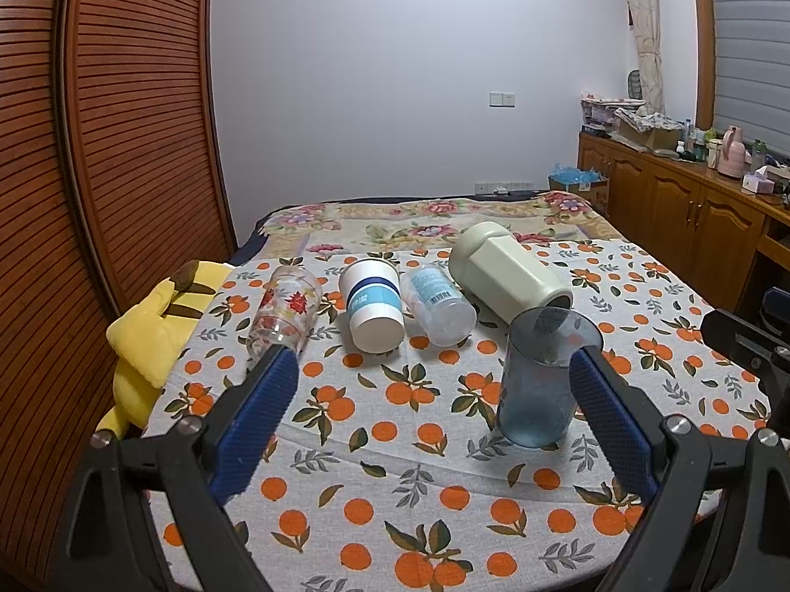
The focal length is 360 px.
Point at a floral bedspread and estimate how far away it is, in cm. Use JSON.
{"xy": [438, 218], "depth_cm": 140.9}
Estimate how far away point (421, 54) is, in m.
1.982
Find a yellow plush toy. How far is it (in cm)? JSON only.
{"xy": [149, 335], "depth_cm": 43.3}
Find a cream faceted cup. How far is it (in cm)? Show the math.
Location: (505, 276)
Edge pixels: (485, 305), (531, 252)
Span in the image = sqrt((531 - 485)^2 + (305 - 252)^2) = 70 px
Physical span ≈ 7.6 cm
Depth = focal length * physical span / span in the image = 360 * 7.6 / 70 = 39.1 cm
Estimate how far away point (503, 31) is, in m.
1.974
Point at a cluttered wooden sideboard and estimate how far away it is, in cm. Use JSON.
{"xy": [702, 199], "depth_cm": 129.1}
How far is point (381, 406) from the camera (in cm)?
28.9
